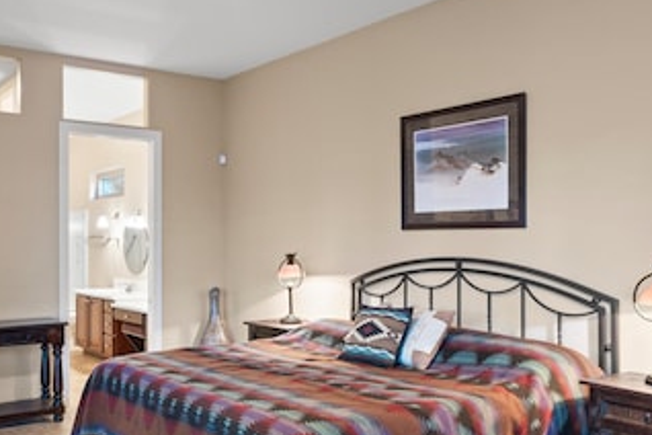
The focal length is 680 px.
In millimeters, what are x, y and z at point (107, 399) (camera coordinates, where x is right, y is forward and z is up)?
(-1201, 3539, -997)

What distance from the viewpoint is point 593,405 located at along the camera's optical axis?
3.28 metres

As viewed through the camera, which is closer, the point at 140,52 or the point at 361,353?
the point at 361,353

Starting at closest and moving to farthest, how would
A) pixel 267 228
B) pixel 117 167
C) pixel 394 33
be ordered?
1. pixel 394 33
2. pixel 267 228
3. pixel 117 167

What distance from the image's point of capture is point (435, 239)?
464 centimetres

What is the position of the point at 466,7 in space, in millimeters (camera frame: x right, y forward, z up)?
(855, 4516, 1321)

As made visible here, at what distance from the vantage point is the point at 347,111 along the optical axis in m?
5.32

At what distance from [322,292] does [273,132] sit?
1.55 m

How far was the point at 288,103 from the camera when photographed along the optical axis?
590 centimetres

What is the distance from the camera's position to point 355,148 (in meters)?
5.24

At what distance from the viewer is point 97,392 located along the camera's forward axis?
3.62 m

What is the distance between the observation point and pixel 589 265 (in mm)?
3885

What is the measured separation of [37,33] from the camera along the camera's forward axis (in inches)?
193

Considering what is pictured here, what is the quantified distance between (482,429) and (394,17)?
304cm

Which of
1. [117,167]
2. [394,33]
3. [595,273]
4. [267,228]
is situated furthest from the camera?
[117,167]

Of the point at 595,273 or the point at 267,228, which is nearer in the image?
the point at 595,273

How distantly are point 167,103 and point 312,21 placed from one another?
73.7 inches

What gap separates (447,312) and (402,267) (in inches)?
28.9

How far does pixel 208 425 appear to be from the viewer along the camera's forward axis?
2.84 metres

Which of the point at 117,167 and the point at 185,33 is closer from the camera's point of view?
the point at 185,33

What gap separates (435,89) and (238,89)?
2404 millimetres

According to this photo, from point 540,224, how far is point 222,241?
331cm

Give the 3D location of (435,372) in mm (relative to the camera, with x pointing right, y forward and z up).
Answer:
(559, 3659, -820)
